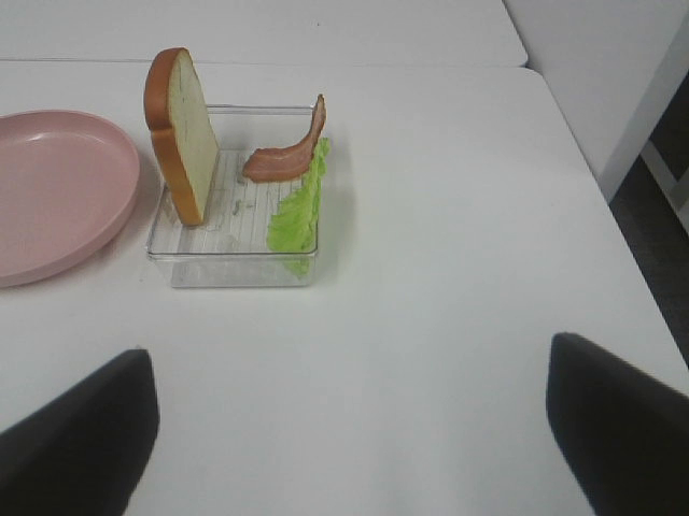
1. Would the gripper still be short of the bread at (185, 144) after advancing 80 cm in the direction it points?
Options: Yes | No
No
2. How far to the left or right of where the gripper is pointing is the bacon strip at (285, 163)?
Options: 4.9 cm to the right | 4.9 cm to the left
4.9 cm to the left
3. How far to go forward till I'm level with the bacon strip at (285, 163)?
Options: 91.5 cm | 42.5 cm
42.5 cm
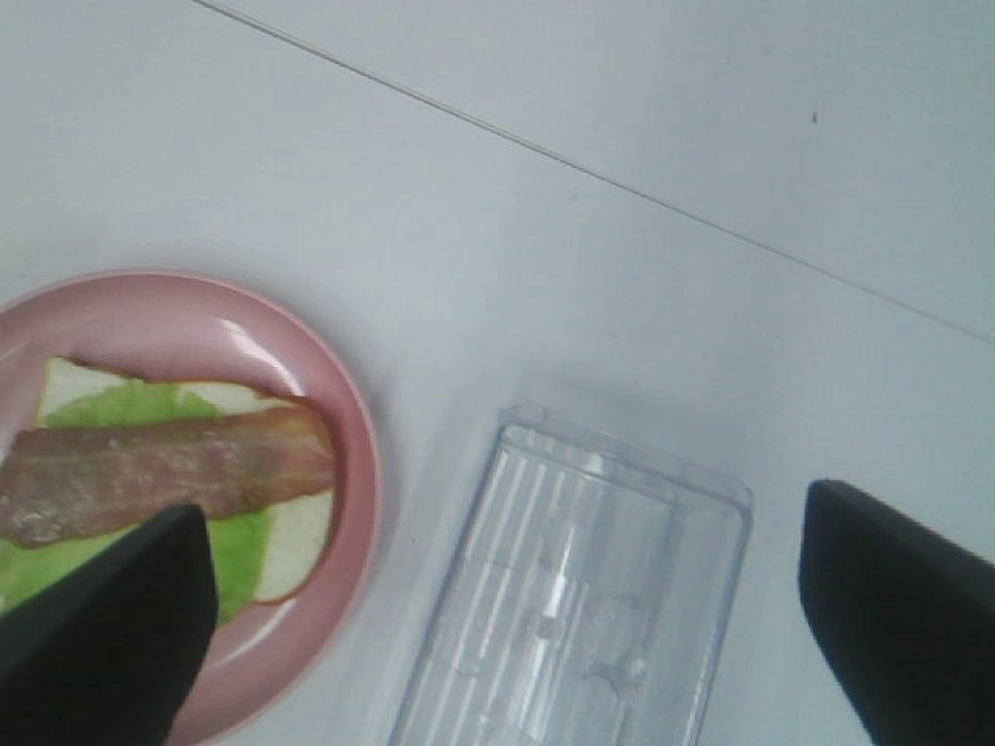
4. Would the gripper still be short of the bacon at (73, 482) after advancing 50 cm in the direction it points?
Options: Yes | No
No
5. How far to the left or right of where the gripper is pointing is the bacon at (73, 482)?
Options: 17.2 cm to the right | 17.2 cm to the left
17.2 cm to the left
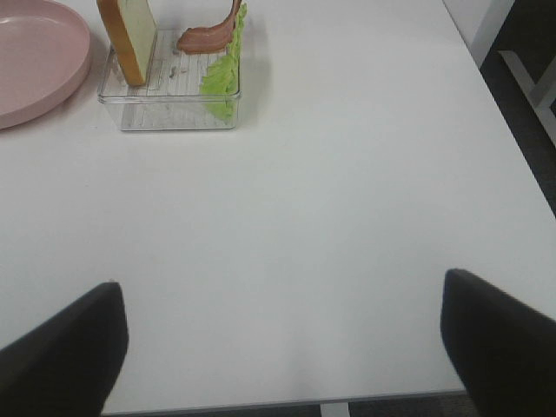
6. Would the gripper still be short of the bread at (128, 21) after advancing 80 cm in the direction it points?
Options: No | Yes
No
7. How far to the left or right of where the gripper is pointing is the bread at (128, 21)?
Options: 13.9 cm to the left | 13.9 cm to the right
13.9 cm to the left
